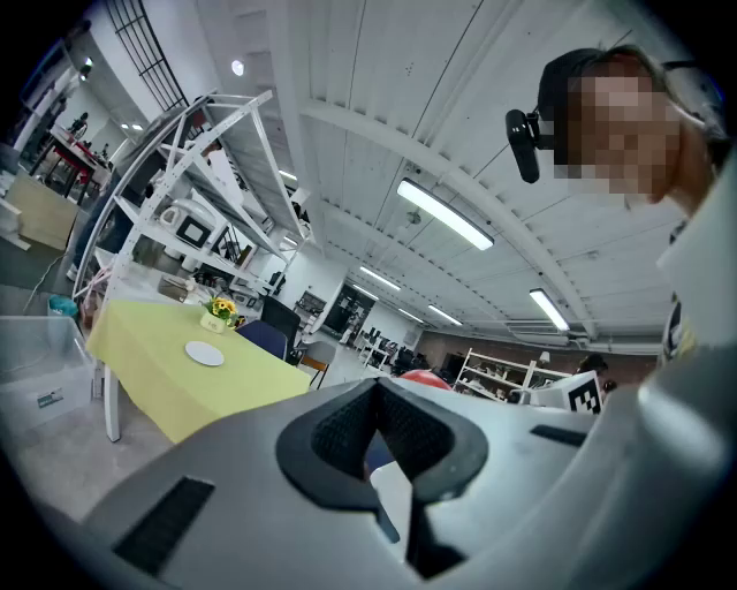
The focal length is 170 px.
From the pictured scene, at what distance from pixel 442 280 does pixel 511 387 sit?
2.829 metres

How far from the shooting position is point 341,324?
5.337 m

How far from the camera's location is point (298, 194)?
2.534 metres

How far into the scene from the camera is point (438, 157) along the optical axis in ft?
4.484

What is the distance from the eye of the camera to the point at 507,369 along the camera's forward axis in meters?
3.214

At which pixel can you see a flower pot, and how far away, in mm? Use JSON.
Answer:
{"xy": [218, 310], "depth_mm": 661}

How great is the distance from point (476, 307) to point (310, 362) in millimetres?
3949

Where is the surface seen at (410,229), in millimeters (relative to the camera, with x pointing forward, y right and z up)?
(2780, 641, 1077)

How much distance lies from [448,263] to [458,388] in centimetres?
343.0

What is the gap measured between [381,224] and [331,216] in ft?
3.483

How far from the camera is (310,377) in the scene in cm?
91.1

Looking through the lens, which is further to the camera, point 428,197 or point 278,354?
point 428,197

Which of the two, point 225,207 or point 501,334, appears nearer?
point 225,207

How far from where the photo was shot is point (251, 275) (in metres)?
1.641

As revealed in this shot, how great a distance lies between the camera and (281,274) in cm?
236.2

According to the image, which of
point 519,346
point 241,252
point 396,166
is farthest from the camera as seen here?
point 241,252

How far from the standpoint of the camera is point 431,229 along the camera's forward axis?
8.267ft

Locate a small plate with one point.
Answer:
(206, 354)

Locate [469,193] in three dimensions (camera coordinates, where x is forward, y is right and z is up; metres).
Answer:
(1.415, 0.935, 0.977)
